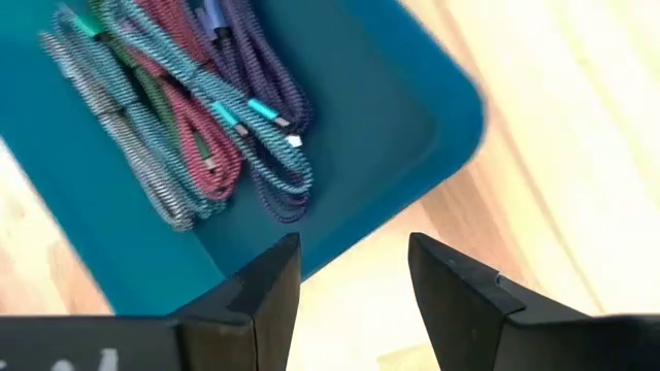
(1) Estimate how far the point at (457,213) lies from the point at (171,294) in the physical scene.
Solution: 16.6 cm.
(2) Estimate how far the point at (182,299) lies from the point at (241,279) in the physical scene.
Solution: 15.0 cm.
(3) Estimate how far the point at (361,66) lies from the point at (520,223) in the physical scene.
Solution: 11.3 cm.
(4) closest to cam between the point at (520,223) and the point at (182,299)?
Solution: The point at (520,223).
